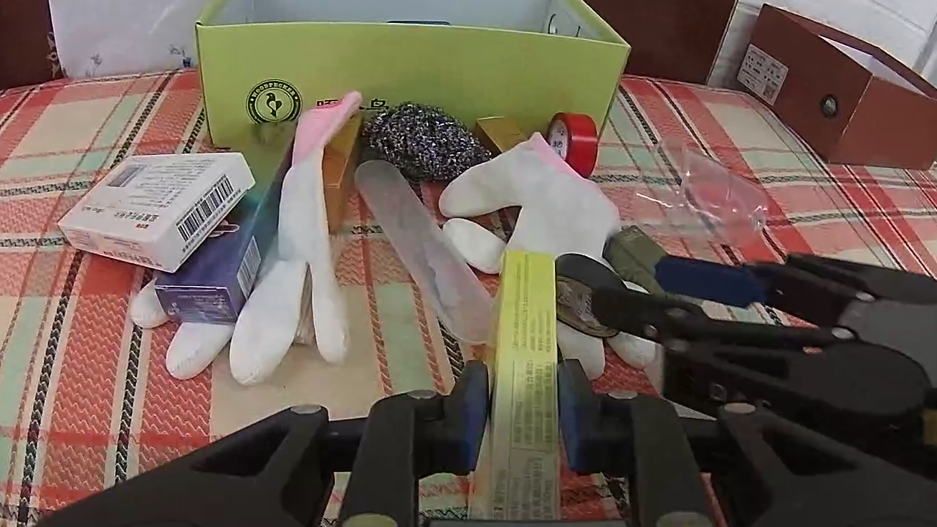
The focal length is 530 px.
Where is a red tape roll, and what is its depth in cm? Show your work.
Pixel: (571, 133)
Endpoints: (555, 115), (596, 159)
Size in the image = √((596 - 555)² + (159 - 115)²) = 60 px
Physical size ≈ 4.1 cm
Depth = focal length × physical size / size in the image = 530 × 4.1 / 60 = 36.2 cm
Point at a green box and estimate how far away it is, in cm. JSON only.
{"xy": [467, 39], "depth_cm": 30.7}
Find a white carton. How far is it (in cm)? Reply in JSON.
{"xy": [148, 214], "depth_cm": 19.5}
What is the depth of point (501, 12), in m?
0.455
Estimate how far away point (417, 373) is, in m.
0.231
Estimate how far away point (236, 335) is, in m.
0.199
